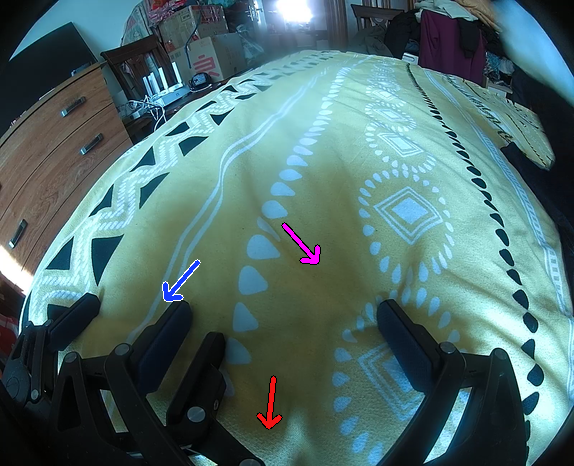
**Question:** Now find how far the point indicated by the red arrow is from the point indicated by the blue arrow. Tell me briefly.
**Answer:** Around 3.6 inches.

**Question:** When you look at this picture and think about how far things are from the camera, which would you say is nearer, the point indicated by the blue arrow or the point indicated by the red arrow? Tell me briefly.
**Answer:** That would be the point indicated by the red arrow.

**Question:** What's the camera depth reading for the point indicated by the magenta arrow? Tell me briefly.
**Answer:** About 5.0 inches from the camera.

